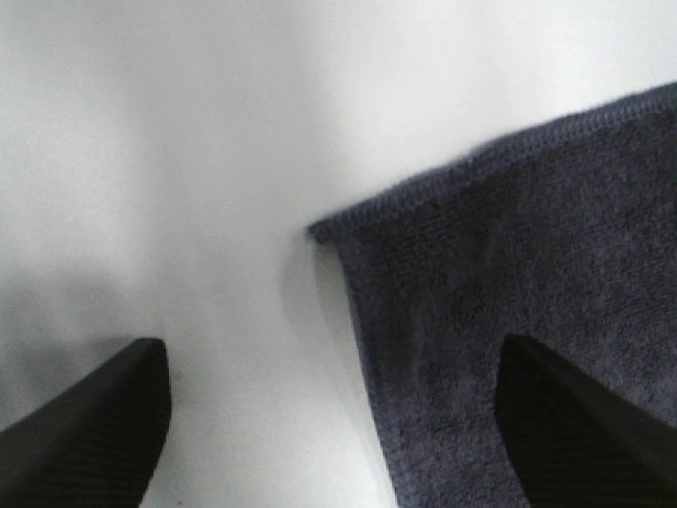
Let me know the depth of the surface at x=473, y=451. (Unit: m) Leave out the unit. 0.145
From the camera, how far is the surface at x=82, y=422, in m? Leave out the unit. 0.083
How far into the scene is the surface at x=169, y=64, counting from the camera, in m? Leave out the unit. 0.112
The surface at x=59, y=492 and the surface at x=193, y=216: which one is nearer to the camera? surface at x=59, y=492
